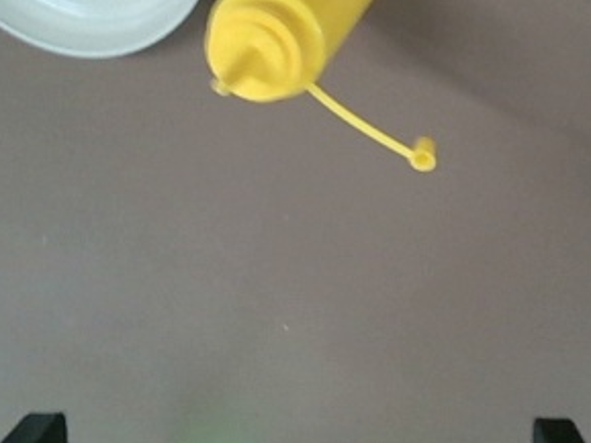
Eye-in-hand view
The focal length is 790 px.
Say whether point column 295, row 17 is located less than 0.1 m from the camera that shot this.
no

From where this photo was taken, how far away is point column 379, row 96? Answer in a sentence.
It's roughly 0.451 m from the lens.

Which has the lower depth value, point column 82, row 419 or point column 21, row 109? Answer in a sentence.
Point column 21, row 109 is nearer the lens.

